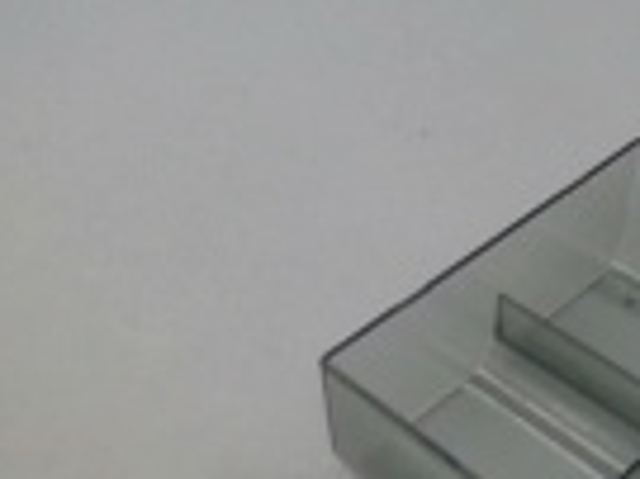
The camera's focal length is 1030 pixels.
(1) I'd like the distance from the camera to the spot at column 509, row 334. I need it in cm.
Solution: around 27.7 cm
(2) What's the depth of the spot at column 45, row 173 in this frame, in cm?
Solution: around 37.4 cm
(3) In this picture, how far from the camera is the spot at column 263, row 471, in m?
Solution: around 0.266 m
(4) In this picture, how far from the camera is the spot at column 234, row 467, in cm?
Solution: around 26.8 cm
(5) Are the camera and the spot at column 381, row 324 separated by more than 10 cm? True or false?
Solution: true
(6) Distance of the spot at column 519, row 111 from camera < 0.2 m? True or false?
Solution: false
